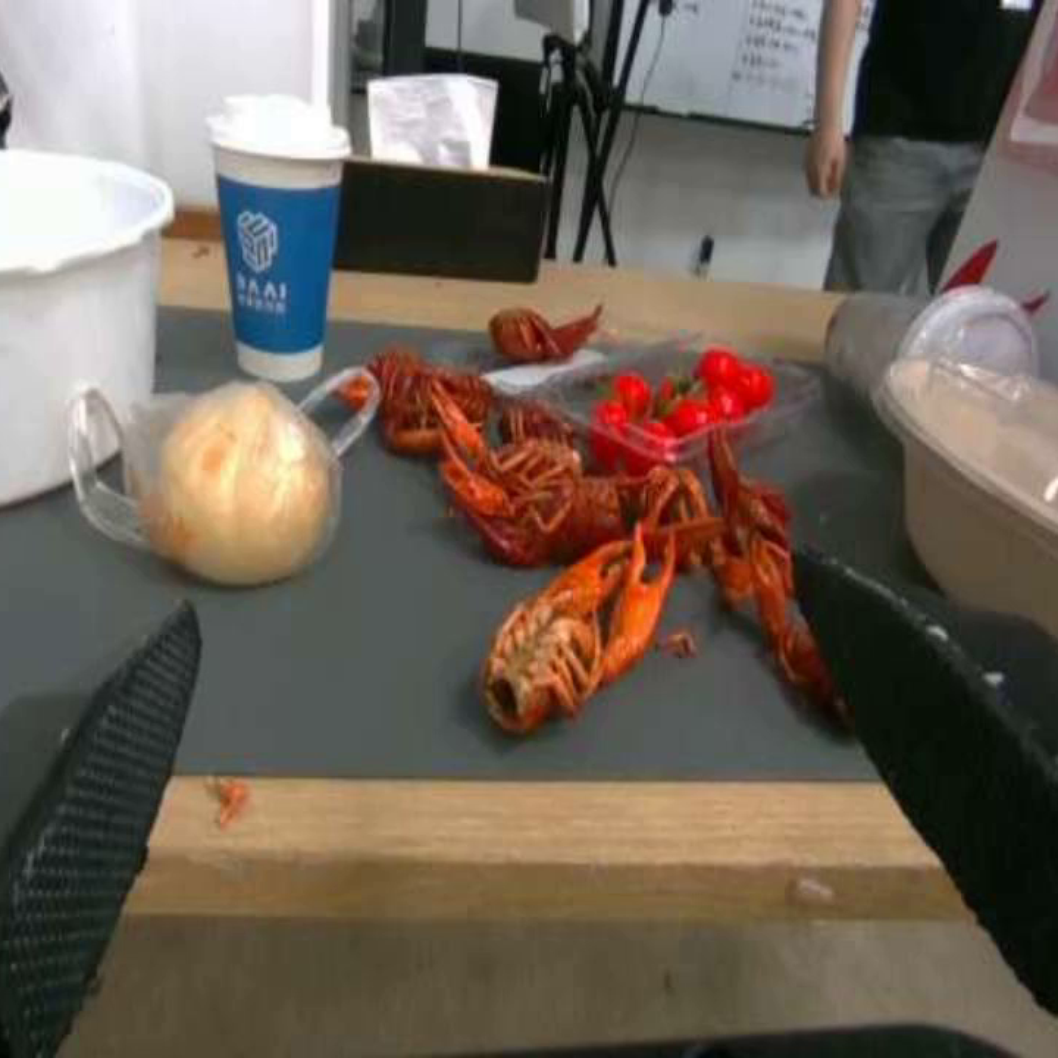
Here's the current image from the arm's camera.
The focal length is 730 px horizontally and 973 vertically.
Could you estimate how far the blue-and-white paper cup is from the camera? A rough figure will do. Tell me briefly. Approximately 16 inches.
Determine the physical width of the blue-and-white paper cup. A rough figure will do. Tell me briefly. About 3 inches, judging by the image.
